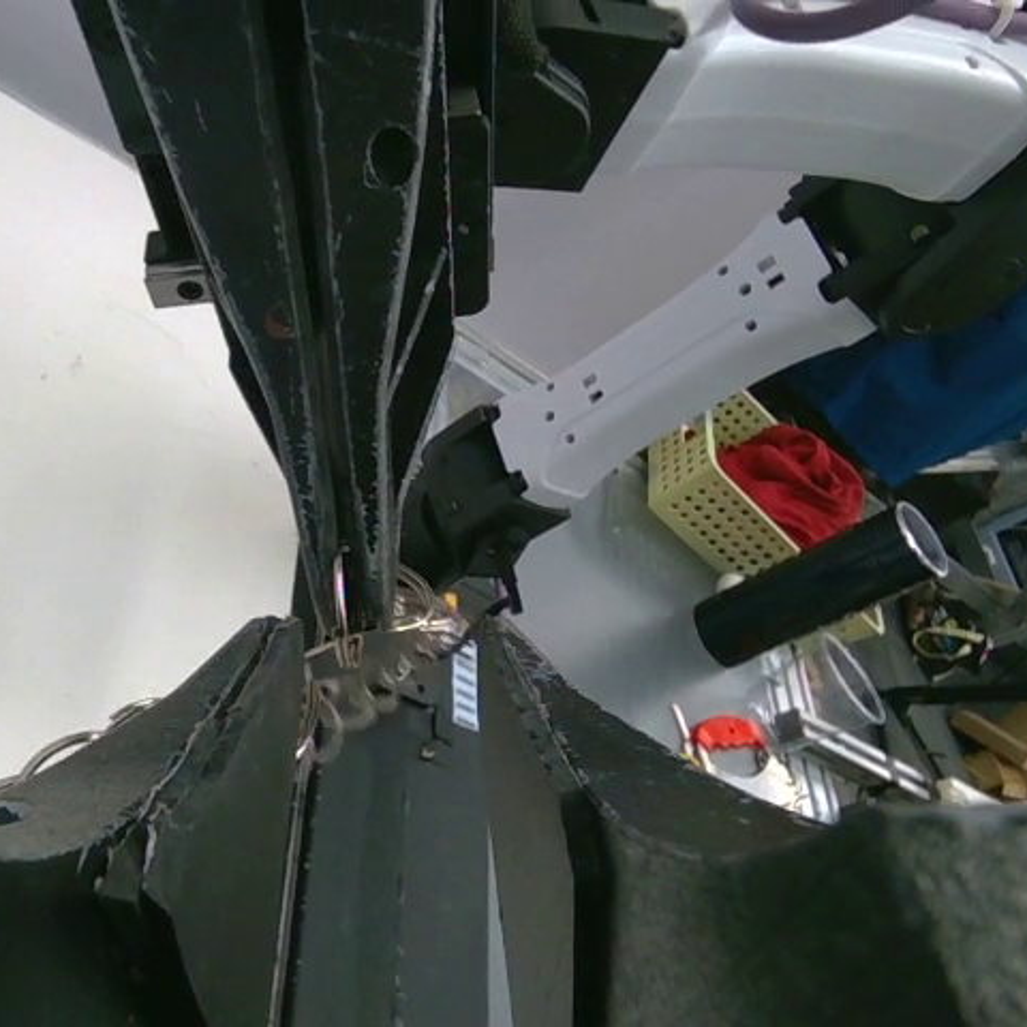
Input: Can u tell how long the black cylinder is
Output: Roughly 217 millimetres at its longest.
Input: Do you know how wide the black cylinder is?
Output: 64 millimetres, roughly.
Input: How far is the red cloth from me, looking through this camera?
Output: It's about 989 millimetres away.
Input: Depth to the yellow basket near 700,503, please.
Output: It's about 891 millimetres away.
